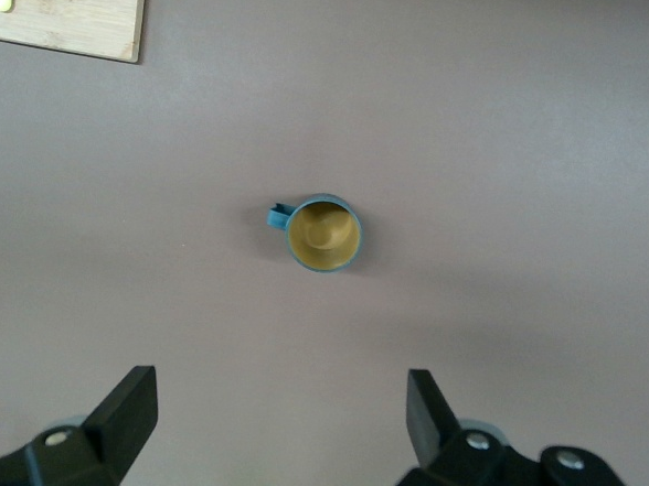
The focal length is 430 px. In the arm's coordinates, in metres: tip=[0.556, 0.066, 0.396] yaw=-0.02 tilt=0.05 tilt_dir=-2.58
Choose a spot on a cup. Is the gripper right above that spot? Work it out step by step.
Cup: pixel (322, 227)
Going straight down, the gripper lands at: (314, 226)
Gap right in the picture ≈ 0.011 m
Gap up in the picture ≈ -0.002 m
Picture right, in the arm's axes = (cos(yaw), sin(yaw)) = (cos(-0.02), sin(-0.02)) = (1.000, -0.020)
Picture up, in the arm's axes = (-sin(yaw), cos(yaw)) = (0.020, 1.000)
Move = gap right × picture right + gap up × picture up = 0.011 × (1.000, -0.020) + (-0.002) × (0.020, 1.000) = (0.011, -0.002) m
Goal = tip + move = (0.556, 0.066) + (0.011, -0.002) = (0.567, 0.064) m
Length of the move = √(0.011² + (-0.002)²) = 0.011 m
Lined up (within 0.02 m)? 0.011 < 0.02, so yes
